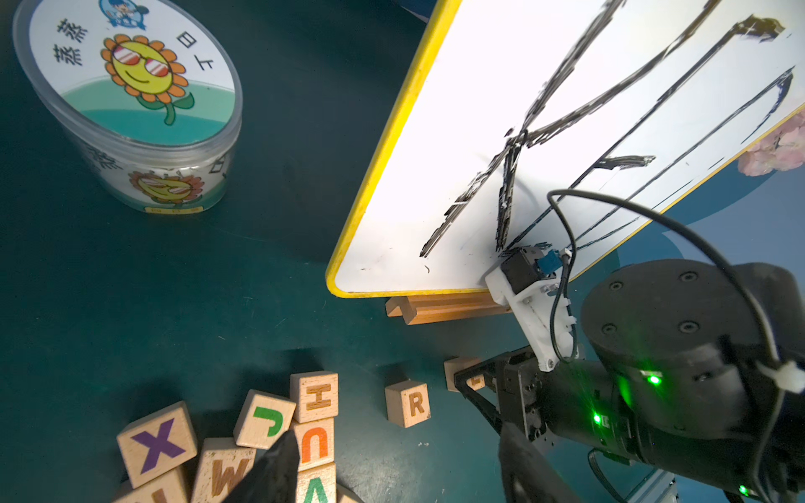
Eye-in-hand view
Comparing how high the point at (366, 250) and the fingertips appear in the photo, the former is higher.
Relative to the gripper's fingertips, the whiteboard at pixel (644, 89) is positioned 5.3 inches right, 4.0 inches up and 4.6 inches forward.
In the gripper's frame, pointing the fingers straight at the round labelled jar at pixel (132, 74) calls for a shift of 4.9 inches left and 4.2 inches up.
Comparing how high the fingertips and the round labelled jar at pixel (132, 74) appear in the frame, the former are lower.
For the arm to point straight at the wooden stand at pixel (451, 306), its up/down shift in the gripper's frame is 2.1 inches down.
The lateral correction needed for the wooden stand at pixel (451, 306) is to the right.
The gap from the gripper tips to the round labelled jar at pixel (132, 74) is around 7.4 inches.
